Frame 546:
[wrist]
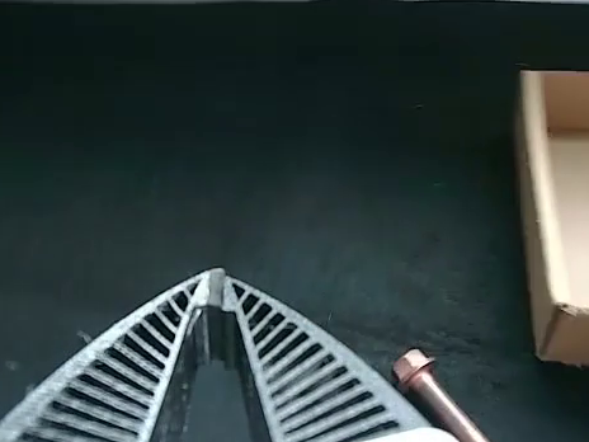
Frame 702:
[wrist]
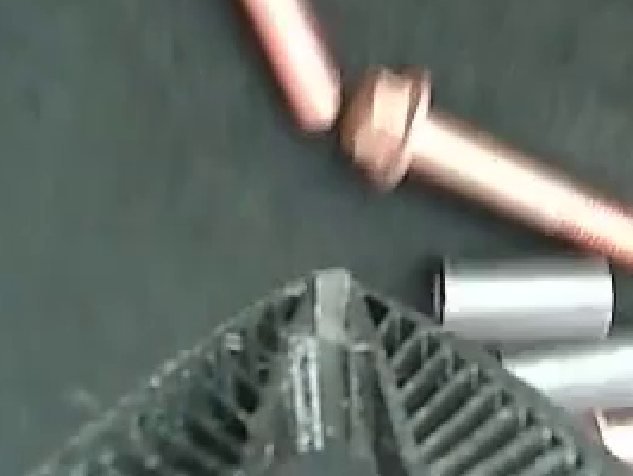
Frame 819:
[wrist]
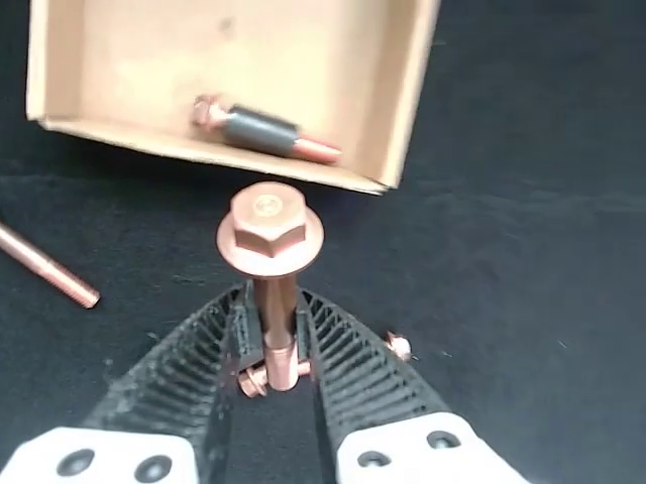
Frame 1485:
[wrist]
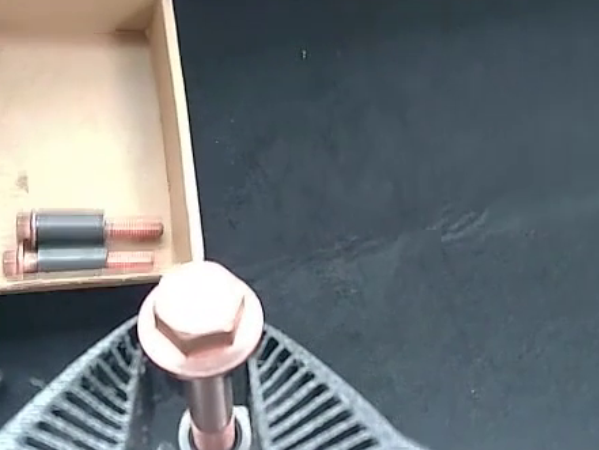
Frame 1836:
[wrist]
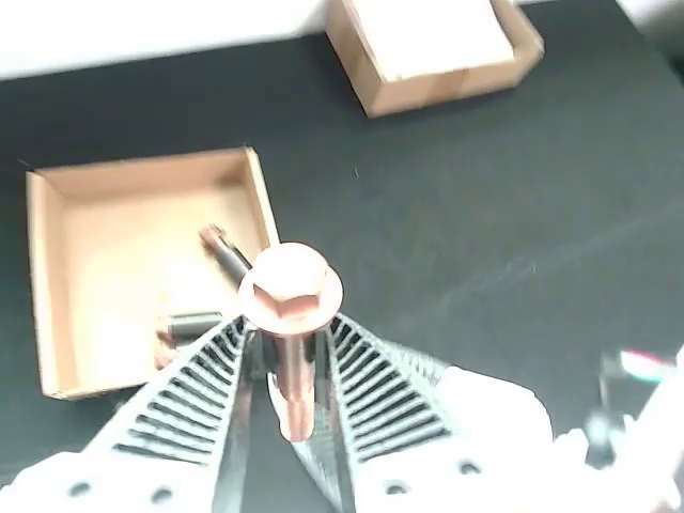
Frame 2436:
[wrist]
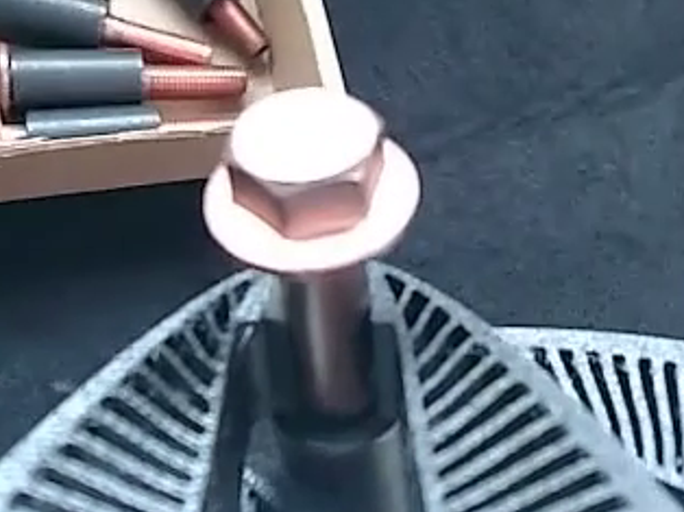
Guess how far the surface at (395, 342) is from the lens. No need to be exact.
12 cm
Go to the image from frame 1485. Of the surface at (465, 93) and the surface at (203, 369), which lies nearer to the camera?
the surface at (203, 369)
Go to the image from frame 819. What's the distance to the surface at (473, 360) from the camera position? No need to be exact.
28 cm
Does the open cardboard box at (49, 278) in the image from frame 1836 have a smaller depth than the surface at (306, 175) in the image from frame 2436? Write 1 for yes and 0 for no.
0
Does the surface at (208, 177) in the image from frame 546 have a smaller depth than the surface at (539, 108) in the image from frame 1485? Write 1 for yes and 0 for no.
1
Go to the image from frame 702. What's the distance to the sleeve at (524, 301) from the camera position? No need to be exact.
20 cm
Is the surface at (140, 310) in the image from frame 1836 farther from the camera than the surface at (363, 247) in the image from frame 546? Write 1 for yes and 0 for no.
1
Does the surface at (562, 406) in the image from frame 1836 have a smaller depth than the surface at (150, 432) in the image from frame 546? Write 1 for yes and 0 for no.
0
